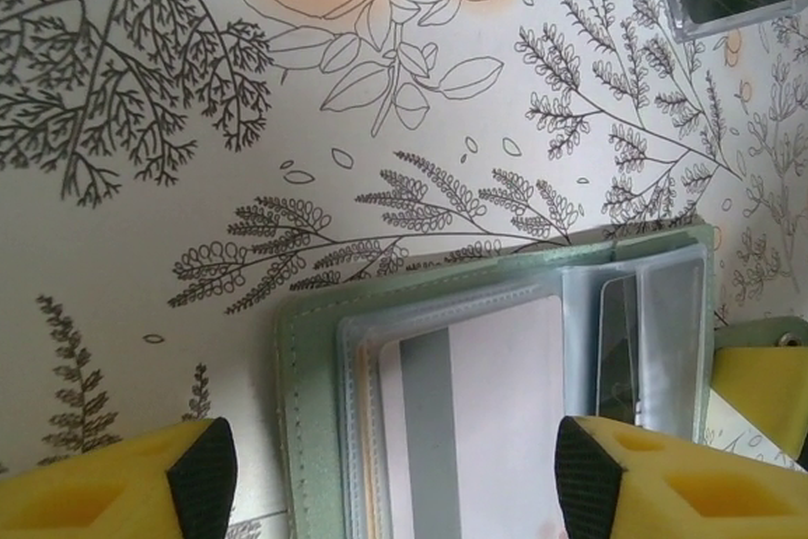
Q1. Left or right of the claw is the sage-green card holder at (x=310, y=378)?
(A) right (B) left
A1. B

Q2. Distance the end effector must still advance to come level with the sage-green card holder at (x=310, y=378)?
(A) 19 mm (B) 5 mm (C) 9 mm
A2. A

